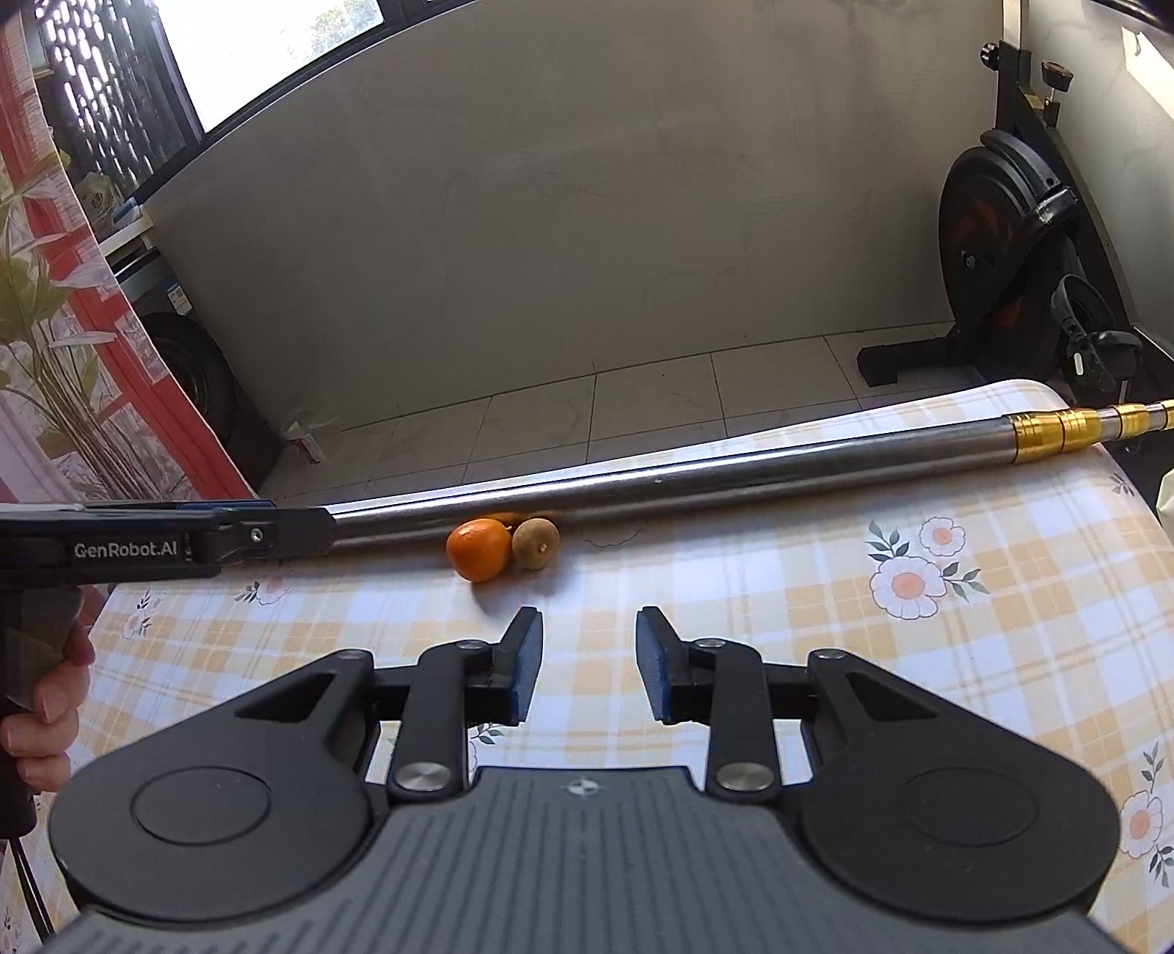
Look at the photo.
Input: Any idea how wide the kiwi is?
Output: about 26mm
Input: Tell me the distance between the camera and the kiwi.
Output: about 304mm
